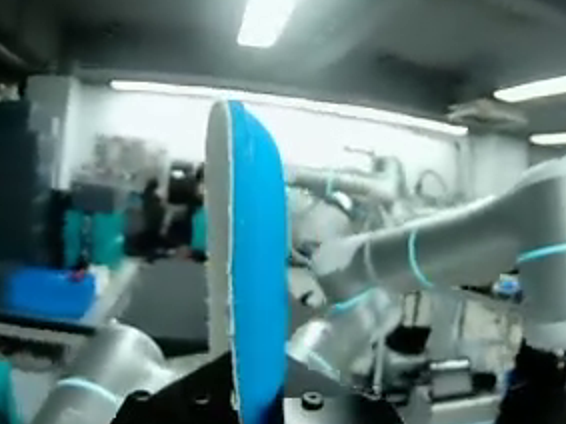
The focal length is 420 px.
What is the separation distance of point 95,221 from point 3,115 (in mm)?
678

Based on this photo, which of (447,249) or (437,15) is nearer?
(447,249)

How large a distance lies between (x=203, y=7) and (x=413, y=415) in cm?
392.6

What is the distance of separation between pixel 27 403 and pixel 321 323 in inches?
29.52

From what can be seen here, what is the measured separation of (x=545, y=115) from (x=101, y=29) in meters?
5.66

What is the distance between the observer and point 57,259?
1.78 meters

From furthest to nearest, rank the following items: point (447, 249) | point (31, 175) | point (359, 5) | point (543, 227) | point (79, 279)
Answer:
point (359, 5)
point (31, 175)
point (79, 279)
point (447, 249)
point (543, 227)

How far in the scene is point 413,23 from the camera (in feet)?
11.72

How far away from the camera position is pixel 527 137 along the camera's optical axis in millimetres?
5173

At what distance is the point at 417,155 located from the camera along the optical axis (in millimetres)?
5140

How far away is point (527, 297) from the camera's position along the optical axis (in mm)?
342

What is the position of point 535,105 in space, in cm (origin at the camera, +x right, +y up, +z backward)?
(319.0, 132.2, -453.1)

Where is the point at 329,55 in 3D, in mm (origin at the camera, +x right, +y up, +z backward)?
(484, 1598, -4104)

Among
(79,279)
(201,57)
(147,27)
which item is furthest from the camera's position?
(201,57)

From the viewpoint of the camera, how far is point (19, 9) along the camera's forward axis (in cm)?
368.8

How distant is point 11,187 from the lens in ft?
5.22

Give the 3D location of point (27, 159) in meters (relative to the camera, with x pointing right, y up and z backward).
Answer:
(-1.117, 0.231, -1.601)

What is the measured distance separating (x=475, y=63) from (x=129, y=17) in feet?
12.59

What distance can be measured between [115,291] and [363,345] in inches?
56.81

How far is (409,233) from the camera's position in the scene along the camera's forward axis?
48.0cm

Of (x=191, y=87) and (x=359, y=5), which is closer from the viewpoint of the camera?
(x=359, y=5)

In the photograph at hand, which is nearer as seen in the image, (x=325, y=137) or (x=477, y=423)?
(x=477, y=423)

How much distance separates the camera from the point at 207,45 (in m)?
4.70
